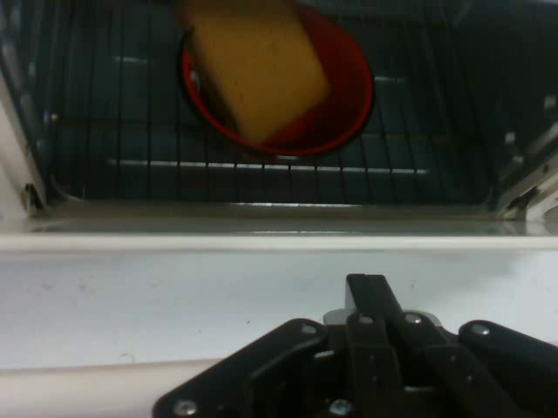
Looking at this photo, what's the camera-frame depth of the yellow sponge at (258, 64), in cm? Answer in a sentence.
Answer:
The yellow sponge at (258, 64) sits about 40.5 cm away.
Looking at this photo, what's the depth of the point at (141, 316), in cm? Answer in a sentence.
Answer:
The point at (141, 316) sits about 42.7 cm away.
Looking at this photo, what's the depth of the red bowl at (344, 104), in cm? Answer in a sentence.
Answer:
The red bowl at (344, 104) sits about 42.8 cm away.
